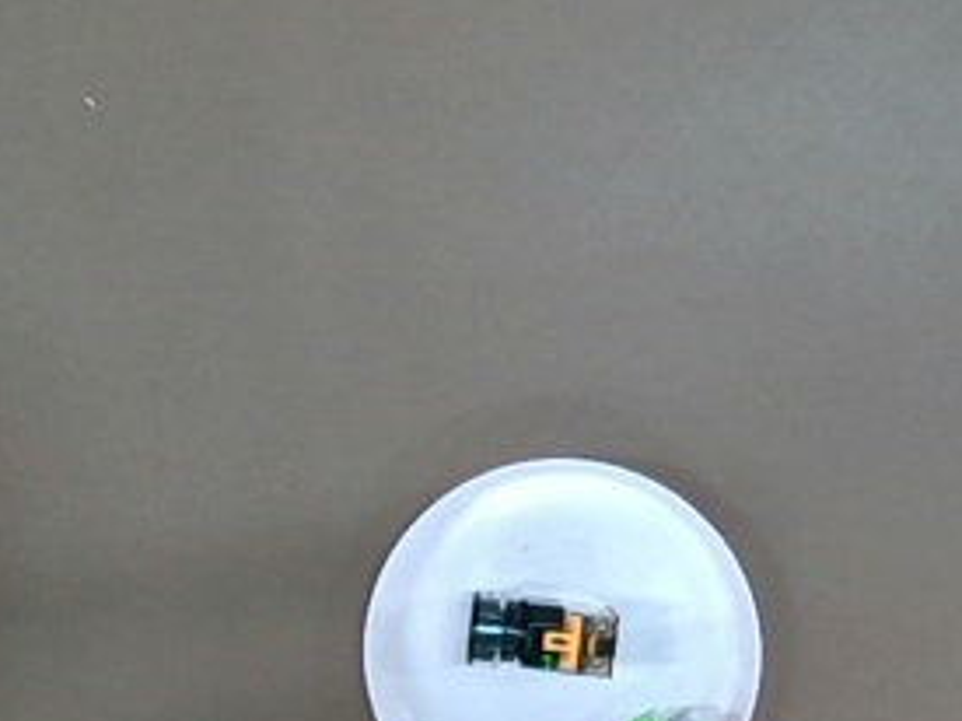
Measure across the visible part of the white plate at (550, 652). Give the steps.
True size ≈ 18.5 cm
Edges: (365, 652), (760, 652)
Size in pixels = 760 - 365 = 395 px
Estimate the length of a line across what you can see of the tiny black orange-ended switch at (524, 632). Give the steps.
True size ≈ 6.5 cm
Edges: (472, 627), (614, 642)
Size in pixels = √((614 - 472)² + (642 - 627)²) = 143 px
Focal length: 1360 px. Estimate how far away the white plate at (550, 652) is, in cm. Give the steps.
Distance from the camera = focal length × true size / size in pixels = 1360 × 18.5 / 395 = 63.7 cm
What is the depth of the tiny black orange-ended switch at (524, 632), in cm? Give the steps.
Distance from the camera = focal length × true size / size in pixels = 1360 × 6.5 / 143 = 61.8 cm
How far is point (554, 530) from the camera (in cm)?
63.9
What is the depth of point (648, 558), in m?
0.640
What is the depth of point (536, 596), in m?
0.643
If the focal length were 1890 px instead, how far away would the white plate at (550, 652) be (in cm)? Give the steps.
Distance from the camera = focal length × true size / size in pixels = 1890 × 18.5 / 395 = 88.5 cm
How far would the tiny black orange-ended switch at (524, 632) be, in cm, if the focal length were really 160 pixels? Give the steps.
Distance from the camera = focal length × true size / size in pixels = 160 × 6.5 / 143 = 7.3 cm
